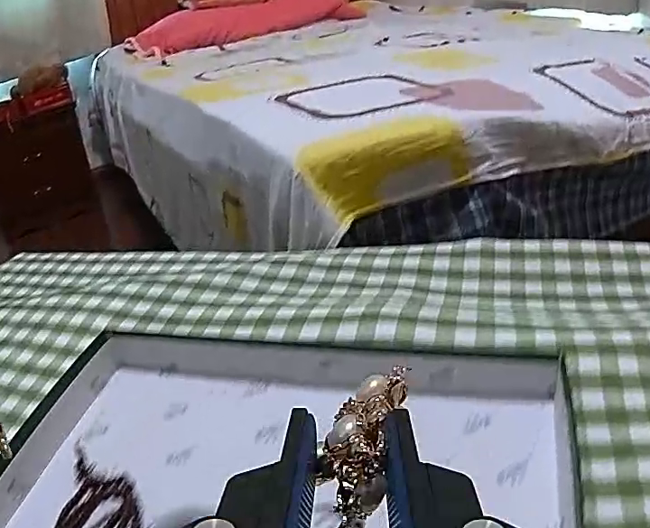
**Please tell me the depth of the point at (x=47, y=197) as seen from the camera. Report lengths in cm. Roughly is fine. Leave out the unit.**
208

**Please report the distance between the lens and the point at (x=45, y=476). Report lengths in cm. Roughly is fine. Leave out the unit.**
32

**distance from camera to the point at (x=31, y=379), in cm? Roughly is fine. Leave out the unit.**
42

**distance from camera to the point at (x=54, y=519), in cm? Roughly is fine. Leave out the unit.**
29

